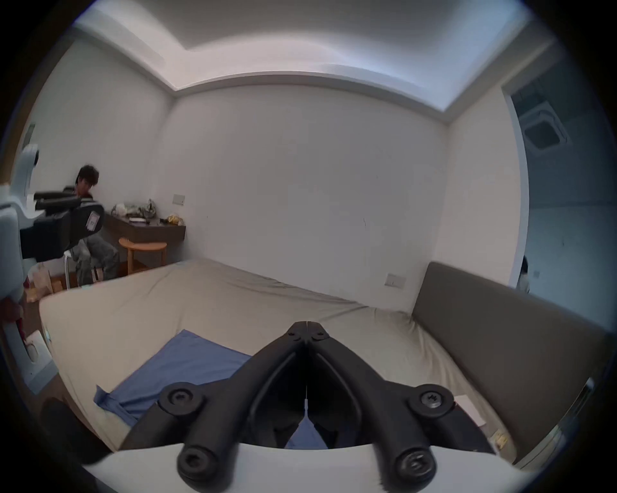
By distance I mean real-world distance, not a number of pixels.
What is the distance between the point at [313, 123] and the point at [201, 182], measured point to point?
The estimated distance from the point at [201, 182] to the point at [313, 123] is 3.8 feet.
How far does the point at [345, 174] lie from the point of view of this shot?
The picture puts the point at [345, 174] at a depth of 4.5 feet.
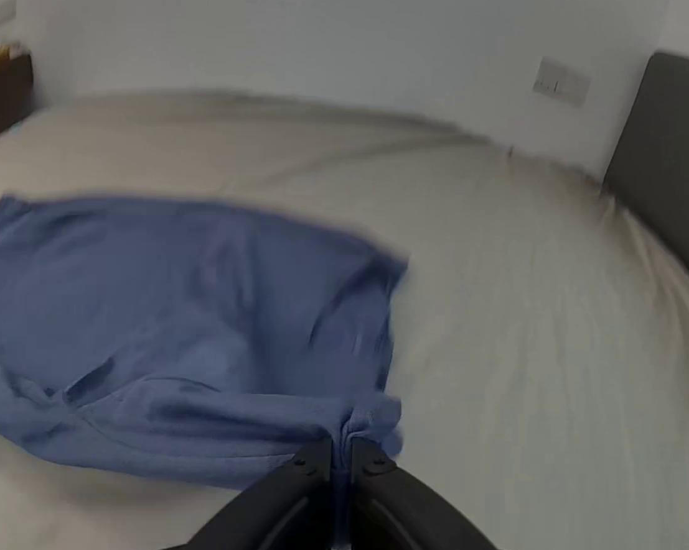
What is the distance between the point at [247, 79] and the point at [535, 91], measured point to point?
The estimated distance from the point at [535, 91] to the point at [247, 79] is 2.9 feet.
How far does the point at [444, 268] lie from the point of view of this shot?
The picture puts the point at [444, 268] at a depth of 1.4 feet.
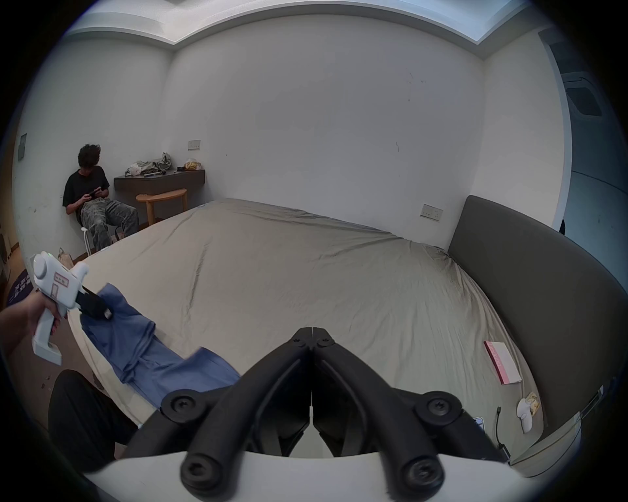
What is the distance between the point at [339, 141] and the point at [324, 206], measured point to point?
The estimated distance from the point at [324, 206] to the point at [339, 141] is 1.6 feet.
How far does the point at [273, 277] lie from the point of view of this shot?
The picture puts the point at [273, 277] at a depth of 2.1 feet.
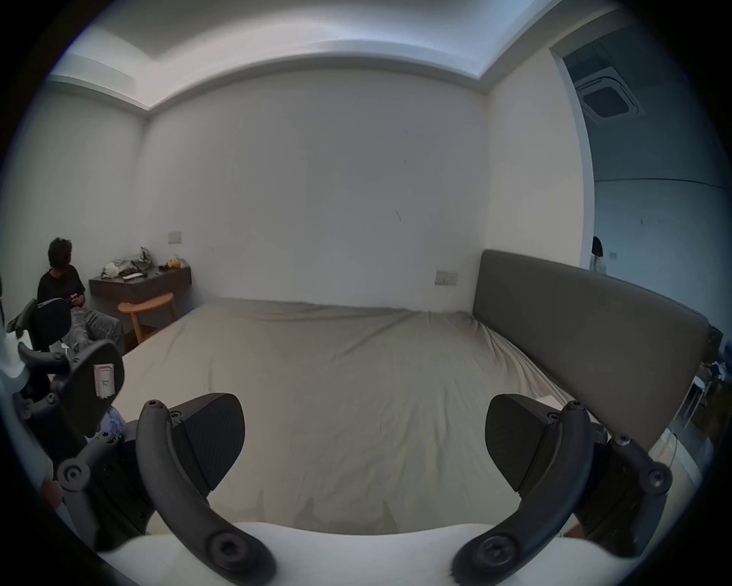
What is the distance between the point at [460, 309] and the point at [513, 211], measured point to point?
The estimated distance from the point at [513, 211] to the point at [460, 309] is 2.7 feet.
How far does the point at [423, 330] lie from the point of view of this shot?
The picture puts the point at [423, 330] at a depth of 3.9 feet.
